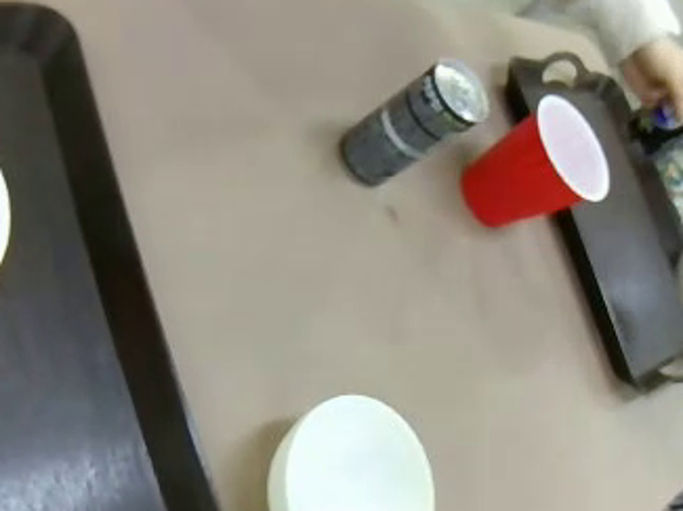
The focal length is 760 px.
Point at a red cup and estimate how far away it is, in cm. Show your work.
Pixel: (541, 158)
Edge pixels: (519, 124), (545, 215)
Span in the image = √((545 - 519)² + (215 - 124)²) = 95 px
Real span ≈ 8.1 cm
Depth = focal length × real span / span in the image = 760 × 8.1 / 95 = 64.8 cm
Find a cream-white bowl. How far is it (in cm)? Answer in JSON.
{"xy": [352, 488], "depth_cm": 43.5}
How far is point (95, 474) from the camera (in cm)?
38.3
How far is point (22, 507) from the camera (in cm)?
35.2
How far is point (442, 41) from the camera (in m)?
0.750
